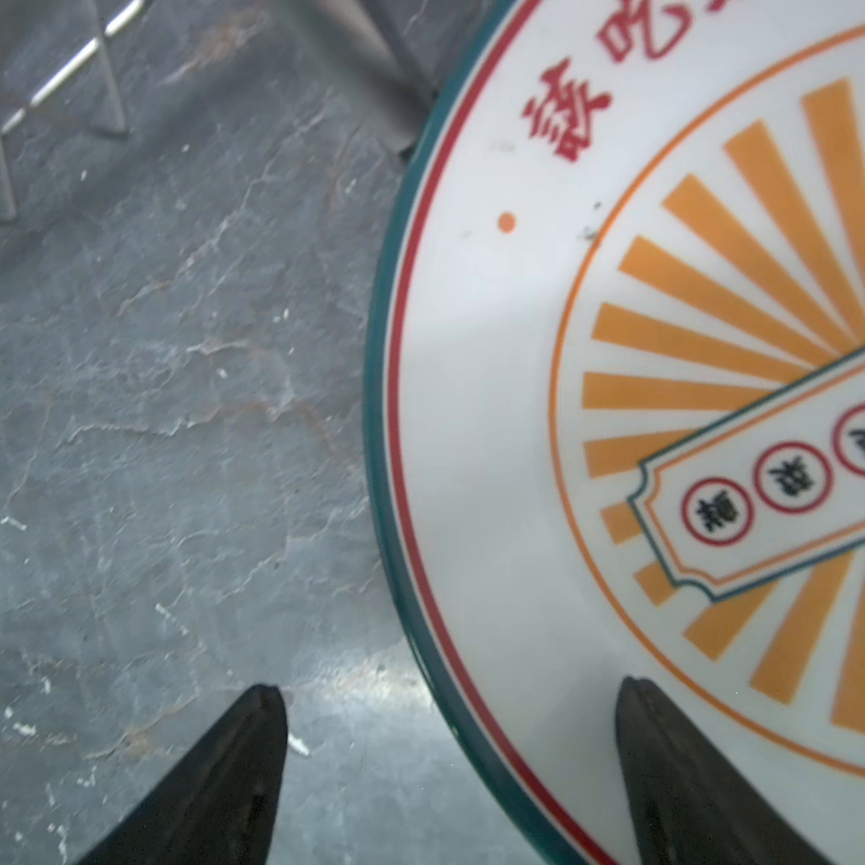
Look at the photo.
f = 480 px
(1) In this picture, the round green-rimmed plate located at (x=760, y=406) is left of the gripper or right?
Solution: Right, as far as I can tell.
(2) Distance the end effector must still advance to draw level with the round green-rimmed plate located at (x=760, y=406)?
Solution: Estimated 2.1 cm.
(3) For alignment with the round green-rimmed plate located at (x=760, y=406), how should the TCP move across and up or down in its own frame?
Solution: Go 6.0 cm right and 5.0 cm up.
